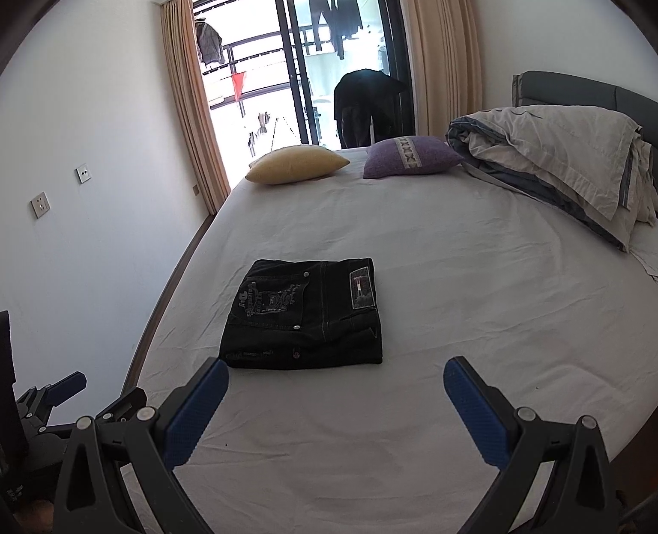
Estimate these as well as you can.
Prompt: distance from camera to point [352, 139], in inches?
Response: 86.5 inches

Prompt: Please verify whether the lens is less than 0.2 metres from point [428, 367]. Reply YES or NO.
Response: NO

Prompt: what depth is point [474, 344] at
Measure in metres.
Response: 0.374 metres

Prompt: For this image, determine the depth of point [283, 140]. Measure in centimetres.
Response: 345.2 centimetres

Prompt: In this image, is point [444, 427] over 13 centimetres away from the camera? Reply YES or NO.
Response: YES

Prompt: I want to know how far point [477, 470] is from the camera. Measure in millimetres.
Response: 218 millimetres

